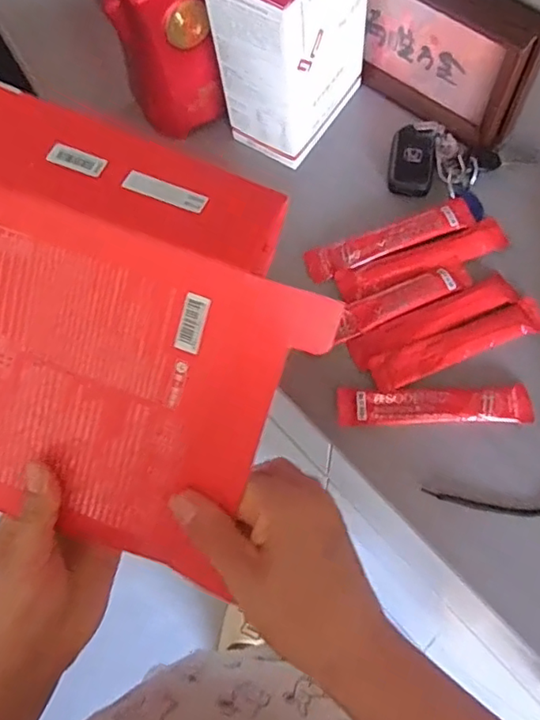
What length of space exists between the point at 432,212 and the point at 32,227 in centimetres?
33.0

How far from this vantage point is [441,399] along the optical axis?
1.442 feet

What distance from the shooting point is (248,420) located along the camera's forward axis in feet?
0.97

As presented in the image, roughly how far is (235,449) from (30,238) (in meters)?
0.15

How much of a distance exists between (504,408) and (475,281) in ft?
0.35

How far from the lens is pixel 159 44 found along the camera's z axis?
0.45m

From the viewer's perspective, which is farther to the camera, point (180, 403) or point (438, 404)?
point (438, 404)

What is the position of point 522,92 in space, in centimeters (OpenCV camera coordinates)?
(21.6, -22.8, 46.6)

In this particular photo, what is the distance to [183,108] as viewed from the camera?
0.52 metres

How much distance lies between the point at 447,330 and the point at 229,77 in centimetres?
27.4

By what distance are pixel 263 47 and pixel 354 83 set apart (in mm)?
171

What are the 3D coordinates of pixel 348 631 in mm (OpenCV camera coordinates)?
(37, 128, 283)

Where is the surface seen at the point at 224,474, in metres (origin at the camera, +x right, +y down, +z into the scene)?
(-0.023, 0.059, 0.308)

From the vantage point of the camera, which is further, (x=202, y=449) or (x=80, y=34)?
(x=80, y=34)

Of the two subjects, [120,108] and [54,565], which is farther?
[120,108]

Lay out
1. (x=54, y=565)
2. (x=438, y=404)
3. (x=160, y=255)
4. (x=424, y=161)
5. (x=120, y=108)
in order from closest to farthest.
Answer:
1. (x=160, y=255)
2. (x=54, y=565)
3. (x=438, y=404)
4. (x=424, y=161)
5. (x=120, y=108)

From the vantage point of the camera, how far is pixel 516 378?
1.465ft

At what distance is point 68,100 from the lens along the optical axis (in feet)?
1.66

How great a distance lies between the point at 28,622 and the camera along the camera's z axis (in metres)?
0.33

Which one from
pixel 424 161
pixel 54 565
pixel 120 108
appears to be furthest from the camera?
pixel 120 108

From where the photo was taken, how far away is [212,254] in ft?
0.93

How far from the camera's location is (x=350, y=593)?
289mm

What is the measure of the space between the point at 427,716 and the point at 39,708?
0.21 metres
